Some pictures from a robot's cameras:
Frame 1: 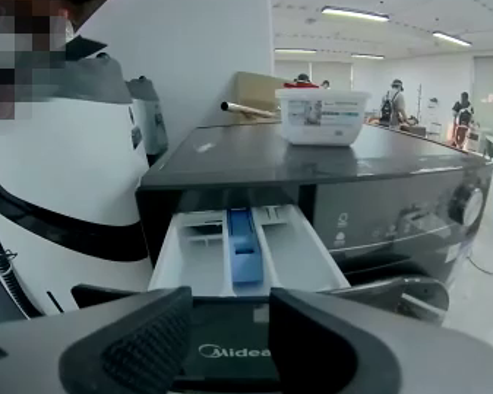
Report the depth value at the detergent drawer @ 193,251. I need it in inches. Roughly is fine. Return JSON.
{"estimate_in": 9}

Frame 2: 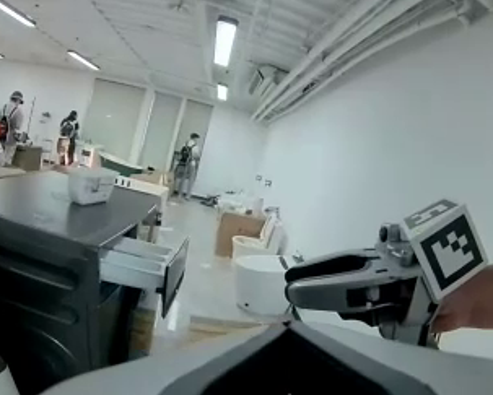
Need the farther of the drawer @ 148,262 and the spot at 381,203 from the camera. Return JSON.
{"estimate": "spot at 381,203"}

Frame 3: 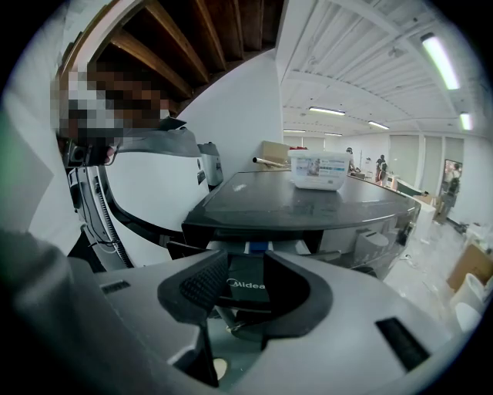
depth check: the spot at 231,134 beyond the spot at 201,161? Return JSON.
{"estimate": true}

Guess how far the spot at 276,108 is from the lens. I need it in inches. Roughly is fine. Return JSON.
{"estimate_in": 50}

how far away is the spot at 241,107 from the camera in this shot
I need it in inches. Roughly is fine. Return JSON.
{"estimate_in": 49}

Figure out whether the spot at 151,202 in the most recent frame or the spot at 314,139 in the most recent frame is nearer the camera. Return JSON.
{"estimate": "spot at 151,202 in the most recent frame"}

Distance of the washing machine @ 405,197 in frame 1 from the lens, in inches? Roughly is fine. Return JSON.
{"estimate_in": 10}

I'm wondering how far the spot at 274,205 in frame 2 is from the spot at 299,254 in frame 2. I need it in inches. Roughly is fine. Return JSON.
{"estimate_in": 55}

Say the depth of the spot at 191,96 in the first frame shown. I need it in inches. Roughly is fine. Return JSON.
{"estimate_in": 57}

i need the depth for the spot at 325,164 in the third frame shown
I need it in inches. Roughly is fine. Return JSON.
{"estimate_in": 10}

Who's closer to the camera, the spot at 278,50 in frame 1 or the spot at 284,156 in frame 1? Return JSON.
{"estimate": "spot at 284,156 in frame 1"}

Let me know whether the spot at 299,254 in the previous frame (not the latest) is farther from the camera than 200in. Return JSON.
{"estimate": false}

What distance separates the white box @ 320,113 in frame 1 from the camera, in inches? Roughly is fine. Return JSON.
{"estimate_in": 14}

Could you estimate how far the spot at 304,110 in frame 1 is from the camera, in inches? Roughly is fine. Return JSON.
{"estimate_in": 14}

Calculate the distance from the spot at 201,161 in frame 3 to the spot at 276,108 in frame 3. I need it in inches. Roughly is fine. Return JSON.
{"estimate_in": 52}

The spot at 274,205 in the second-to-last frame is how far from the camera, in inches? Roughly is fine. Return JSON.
{"estimate_in": 153}

